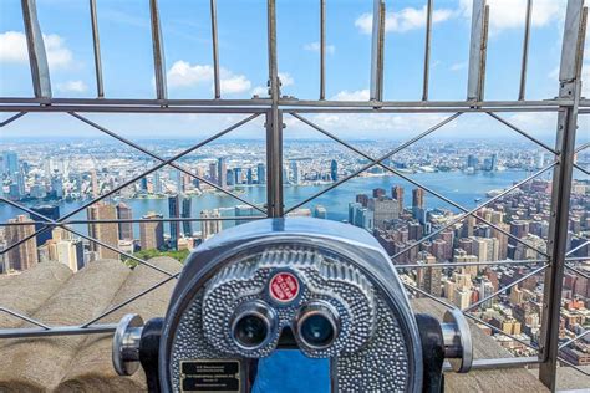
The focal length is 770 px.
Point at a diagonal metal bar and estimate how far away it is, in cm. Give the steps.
Position in the image: (411, 180)
Edges: (291, 113), (545, 255)
Apparent size = sqrt((545 - 291)**2 + (255 - 113)**2) = 291 px
Physical size ~ 150.0 cm
Distance = focal length * physical size / apparent size = 770 * 150.0 / 291 = 396.9 cm
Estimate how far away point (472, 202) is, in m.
4.157
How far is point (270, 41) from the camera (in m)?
3.787
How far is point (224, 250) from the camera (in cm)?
242.8
